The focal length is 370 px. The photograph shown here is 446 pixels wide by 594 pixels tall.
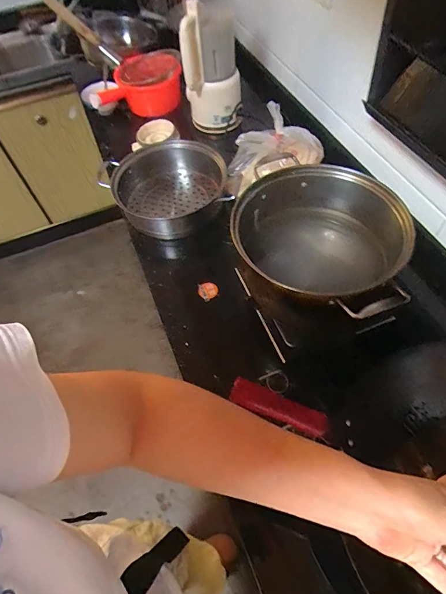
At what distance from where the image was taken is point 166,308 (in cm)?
78.8

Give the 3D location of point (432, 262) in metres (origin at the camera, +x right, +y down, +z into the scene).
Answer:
(0.436, -0.071, 0.765)

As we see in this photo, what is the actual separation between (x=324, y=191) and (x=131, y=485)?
116.6 centimetres

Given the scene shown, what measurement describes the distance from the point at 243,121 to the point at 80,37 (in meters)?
0.648

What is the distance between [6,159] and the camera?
4.938 feet

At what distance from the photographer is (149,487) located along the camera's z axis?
4.277ft

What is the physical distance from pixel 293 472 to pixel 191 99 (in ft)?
3.400

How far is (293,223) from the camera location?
715 millimetres

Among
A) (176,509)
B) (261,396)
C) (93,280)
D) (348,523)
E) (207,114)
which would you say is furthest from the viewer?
(93,280)

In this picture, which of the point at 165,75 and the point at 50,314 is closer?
the point at 165,75

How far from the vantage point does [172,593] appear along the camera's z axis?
1.500 ft

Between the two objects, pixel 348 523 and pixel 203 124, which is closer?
pixel 348 523

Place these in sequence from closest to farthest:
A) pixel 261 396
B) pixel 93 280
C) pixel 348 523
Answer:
pixel 348 523, pixel 261 396, pixel 93 280

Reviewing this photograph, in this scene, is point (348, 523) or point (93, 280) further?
point (93, 280)

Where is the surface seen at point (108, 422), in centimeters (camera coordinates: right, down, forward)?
(-9.7, 10.6, 31.4)

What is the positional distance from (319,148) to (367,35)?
10.59 inches

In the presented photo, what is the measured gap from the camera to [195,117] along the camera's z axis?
1060mm

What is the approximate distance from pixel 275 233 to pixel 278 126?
0.323 meters

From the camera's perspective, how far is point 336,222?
696 millimetres

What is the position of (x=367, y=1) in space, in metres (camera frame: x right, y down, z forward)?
(0.313, -0.639, 0.792)

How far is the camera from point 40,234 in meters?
1.933

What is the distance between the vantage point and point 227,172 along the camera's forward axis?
0.869 m

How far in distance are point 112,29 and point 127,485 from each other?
60.31 inches
